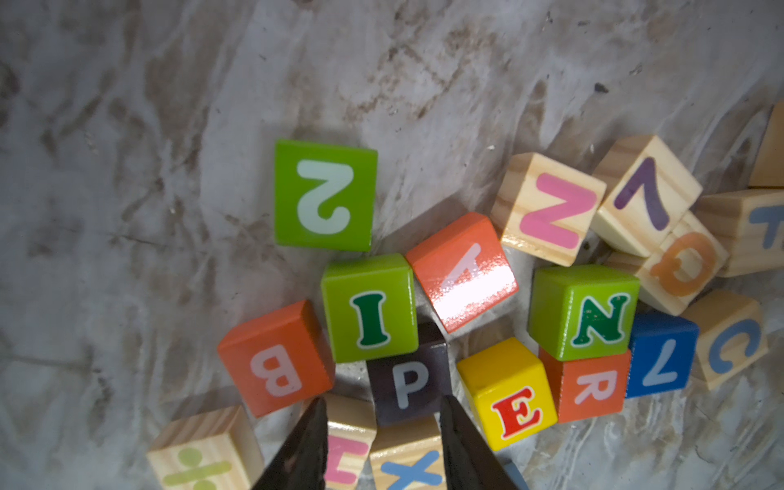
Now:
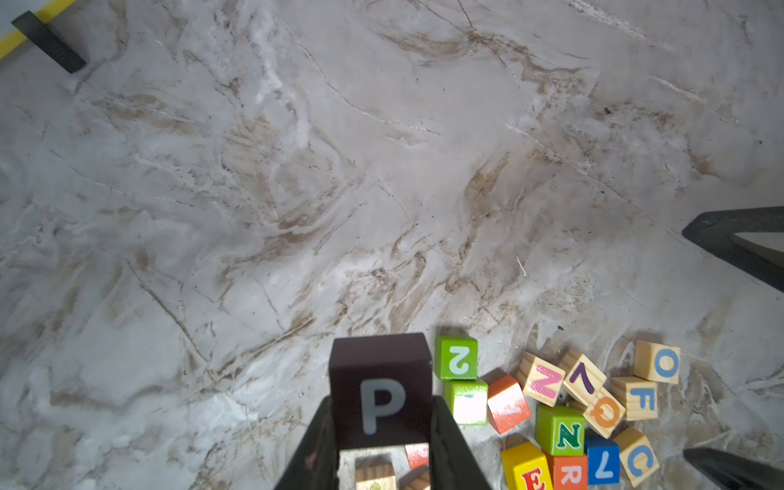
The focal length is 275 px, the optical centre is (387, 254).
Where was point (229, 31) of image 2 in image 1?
out of view
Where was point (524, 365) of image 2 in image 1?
[507, 184]
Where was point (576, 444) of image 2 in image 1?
[614, 334]
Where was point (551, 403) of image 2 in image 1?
[567, 260]
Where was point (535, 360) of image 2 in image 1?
[535, 164]
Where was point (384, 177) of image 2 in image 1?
out of view
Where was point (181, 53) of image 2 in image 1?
out of view
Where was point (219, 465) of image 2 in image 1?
out of view
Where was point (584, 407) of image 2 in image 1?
[640, 260]
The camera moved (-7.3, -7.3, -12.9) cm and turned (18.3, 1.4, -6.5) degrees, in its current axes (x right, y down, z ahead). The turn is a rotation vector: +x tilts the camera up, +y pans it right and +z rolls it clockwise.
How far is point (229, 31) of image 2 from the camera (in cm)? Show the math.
In image 1: out of view, so can't triangulate
Depth ≈ 21.7 cm
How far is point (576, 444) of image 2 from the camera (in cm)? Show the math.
In image 1: (614, 334)
Lens distortion: small, but non-square pixels can throw off triangulation
Depth ≈ 21.7 cm
